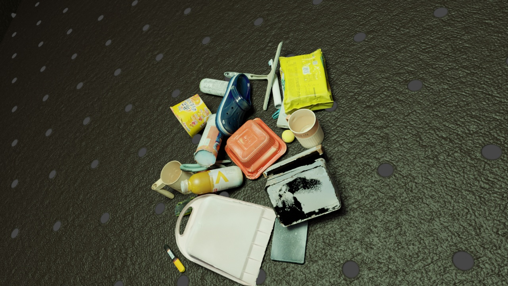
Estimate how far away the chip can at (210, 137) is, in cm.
120.2
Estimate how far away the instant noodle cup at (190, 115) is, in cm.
131.6
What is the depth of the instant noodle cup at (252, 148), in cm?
116.8
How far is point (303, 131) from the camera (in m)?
1.058
